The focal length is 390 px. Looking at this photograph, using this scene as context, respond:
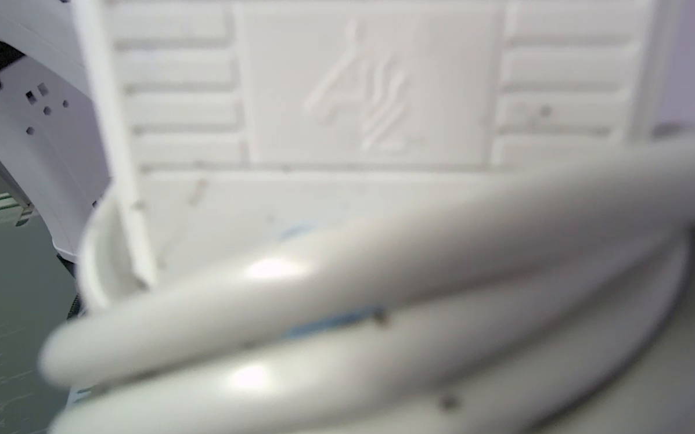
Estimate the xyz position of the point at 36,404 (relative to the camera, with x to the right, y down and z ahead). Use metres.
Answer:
(-0.366, 0.208, 0.469)

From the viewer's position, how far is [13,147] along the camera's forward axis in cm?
28.5

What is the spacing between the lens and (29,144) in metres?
0.29

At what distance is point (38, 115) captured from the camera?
0.935 ft

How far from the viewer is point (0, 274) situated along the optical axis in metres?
0.62

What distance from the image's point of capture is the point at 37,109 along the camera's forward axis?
0.28 m

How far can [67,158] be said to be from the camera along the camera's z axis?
312mm

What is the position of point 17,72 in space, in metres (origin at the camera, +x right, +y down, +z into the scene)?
(-0.208, -0.084, 0.264)

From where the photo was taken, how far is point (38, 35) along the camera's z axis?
224 mm

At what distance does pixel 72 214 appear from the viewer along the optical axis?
33.7 cm

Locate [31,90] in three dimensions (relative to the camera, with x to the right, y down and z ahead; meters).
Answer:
(-0.209, -0.077, 0.276)

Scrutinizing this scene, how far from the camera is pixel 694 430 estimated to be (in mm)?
358

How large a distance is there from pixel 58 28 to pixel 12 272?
56.2cm
